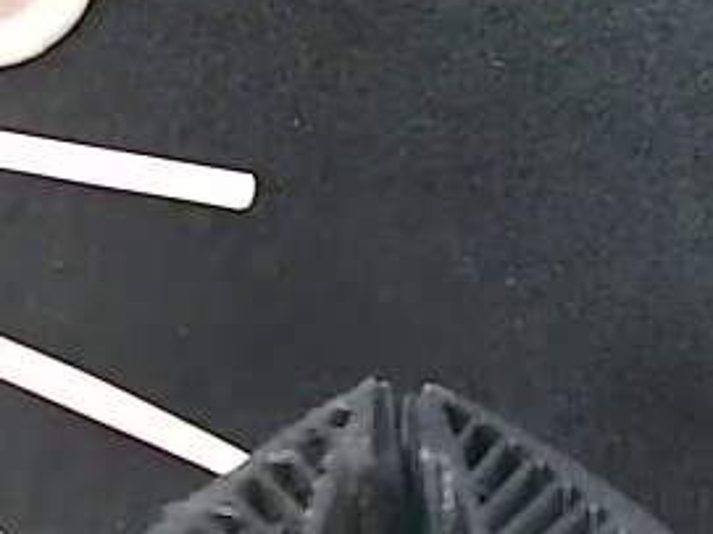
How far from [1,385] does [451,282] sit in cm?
7.1

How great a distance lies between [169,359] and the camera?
191mm

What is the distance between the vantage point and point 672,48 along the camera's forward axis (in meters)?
0.20

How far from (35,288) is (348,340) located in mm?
50

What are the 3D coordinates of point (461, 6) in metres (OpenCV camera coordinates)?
(0.019, -0.046, 0.210)

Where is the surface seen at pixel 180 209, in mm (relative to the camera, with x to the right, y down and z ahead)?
(-29, -9, 200)

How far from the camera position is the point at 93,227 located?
0.20m

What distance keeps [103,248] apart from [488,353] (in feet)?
0.21

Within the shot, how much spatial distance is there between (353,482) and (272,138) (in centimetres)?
9.5

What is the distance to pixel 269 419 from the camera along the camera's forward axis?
187mm

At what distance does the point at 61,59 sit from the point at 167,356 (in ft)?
0.19

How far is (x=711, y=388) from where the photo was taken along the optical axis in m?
0.18

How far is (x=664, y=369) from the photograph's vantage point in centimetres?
18.5

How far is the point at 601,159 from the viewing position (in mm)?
198

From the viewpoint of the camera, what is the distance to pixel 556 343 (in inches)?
7.38

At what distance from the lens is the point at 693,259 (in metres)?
0.19

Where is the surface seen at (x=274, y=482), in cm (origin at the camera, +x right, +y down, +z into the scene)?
(-0.8, 2.1, 11.8)

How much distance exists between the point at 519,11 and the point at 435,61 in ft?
0.06
